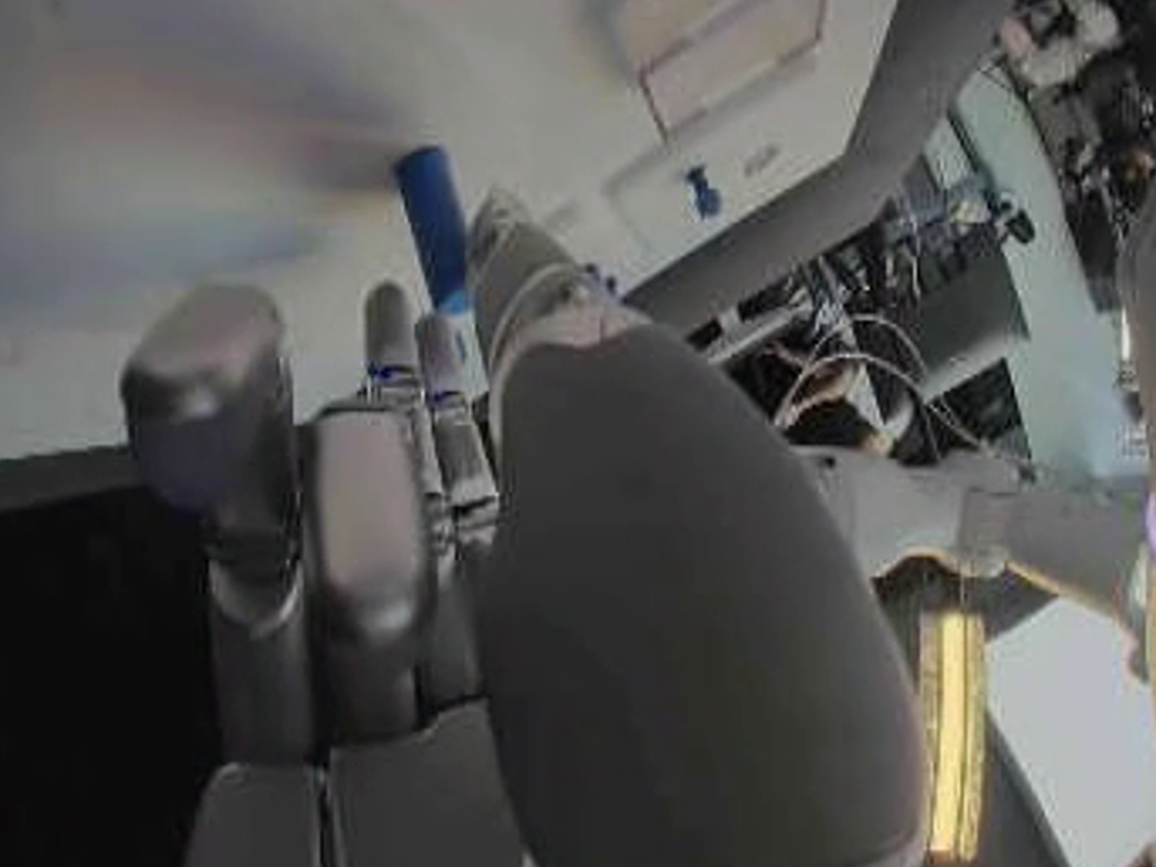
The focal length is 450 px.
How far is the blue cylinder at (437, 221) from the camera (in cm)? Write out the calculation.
Physical size: about 4.1 cm
Edges: (418, 151), (460, 307)
Size in the image = sqrt((460 - 418)^2 + (307 - 151)^2) = 162 px
Distance from the camera = focal length * physical size / size in the image = 450 * 4.1 / 162 = 11.4 cm
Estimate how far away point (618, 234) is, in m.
0.249
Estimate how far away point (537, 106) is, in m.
0.137
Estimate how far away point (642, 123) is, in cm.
17.1
